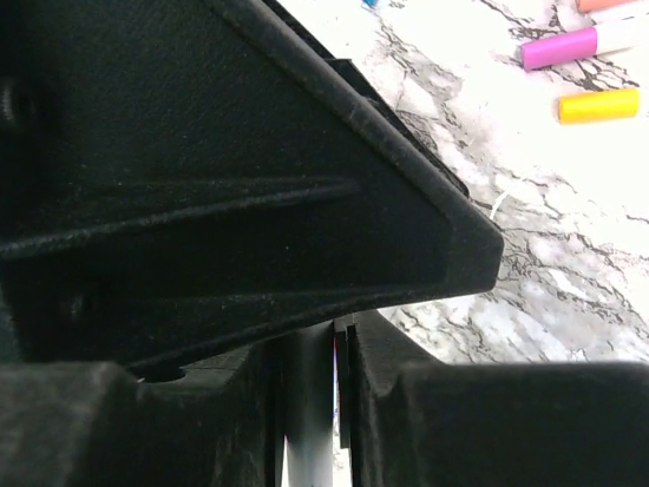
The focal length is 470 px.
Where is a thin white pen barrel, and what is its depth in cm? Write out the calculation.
Pixel: (307, 353)
Endpoints: (286, 415), (332, 415)
Size in pixels = 332 - 286 = 46 px
True size ≈ 1.1 cm
Depth = focal length · true size / size in pixels = 470 · 1.1 / 46 = 11.2 cm
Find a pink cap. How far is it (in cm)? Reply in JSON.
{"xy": [572, 46], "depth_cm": 20.3}
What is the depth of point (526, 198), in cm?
22.0
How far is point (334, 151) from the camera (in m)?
0.069
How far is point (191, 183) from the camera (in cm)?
6.7
